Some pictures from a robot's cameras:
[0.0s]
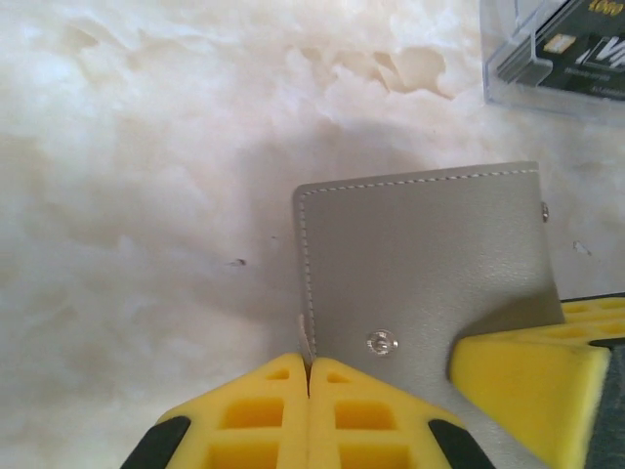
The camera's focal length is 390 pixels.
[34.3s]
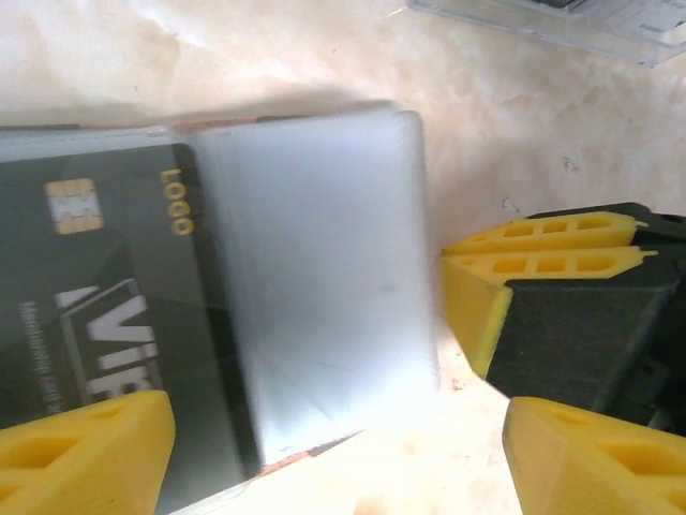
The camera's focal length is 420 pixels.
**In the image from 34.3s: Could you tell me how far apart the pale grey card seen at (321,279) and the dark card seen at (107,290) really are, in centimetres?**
The distance is about 5.6 cm.

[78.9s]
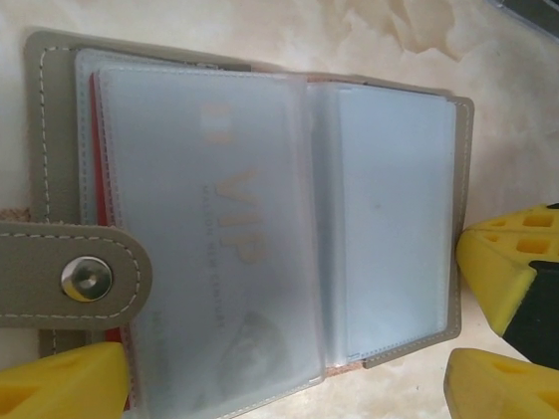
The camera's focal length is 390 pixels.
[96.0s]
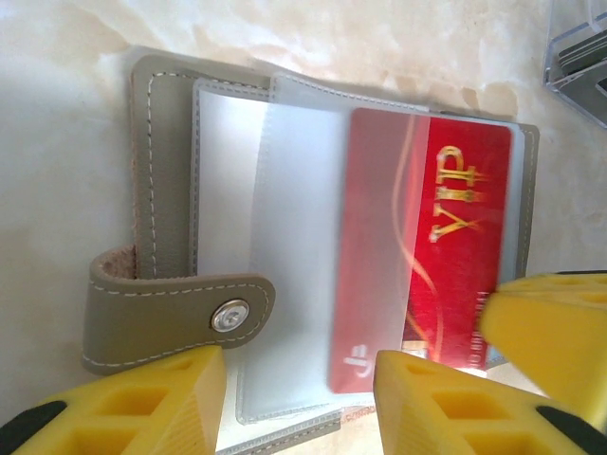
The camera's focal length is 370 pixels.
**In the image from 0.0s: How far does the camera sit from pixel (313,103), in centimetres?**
I'd say 17.4 cm.

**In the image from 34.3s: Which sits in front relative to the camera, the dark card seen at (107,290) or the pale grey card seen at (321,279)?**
The dark card, by the look of it.

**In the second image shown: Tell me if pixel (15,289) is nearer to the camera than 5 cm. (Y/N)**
N.

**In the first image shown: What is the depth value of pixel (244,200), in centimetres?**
Approximately 16.1 cm.

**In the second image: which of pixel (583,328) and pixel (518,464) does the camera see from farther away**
pixel (583,328)

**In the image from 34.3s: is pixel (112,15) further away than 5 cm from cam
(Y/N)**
Y.

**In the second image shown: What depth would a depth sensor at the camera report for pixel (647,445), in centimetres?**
Close to 7.0 cm.

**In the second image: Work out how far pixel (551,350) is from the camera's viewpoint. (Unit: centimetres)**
Roughly 11.7 cm.

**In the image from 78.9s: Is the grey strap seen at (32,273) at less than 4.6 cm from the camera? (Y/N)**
N.

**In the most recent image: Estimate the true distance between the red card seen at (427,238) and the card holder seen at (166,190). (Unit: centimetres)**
7.5 cm or so.

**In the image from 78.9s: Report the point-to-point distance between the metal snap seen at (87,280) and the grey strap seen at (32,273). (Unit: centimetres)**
Around 1.1 cm.

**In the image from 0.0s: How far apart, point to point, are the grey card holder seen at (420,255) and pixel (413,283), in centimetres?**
About 0.9 cm apart.

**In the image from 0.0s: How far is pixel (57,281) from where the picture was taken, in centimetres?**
Looks like 13.9 cm.

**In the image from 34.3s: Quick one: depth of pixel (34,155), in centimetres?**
Depth: 8.9 cm.

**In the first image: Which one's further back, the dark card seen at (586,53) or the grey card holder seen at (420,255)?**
The dark card is further away.

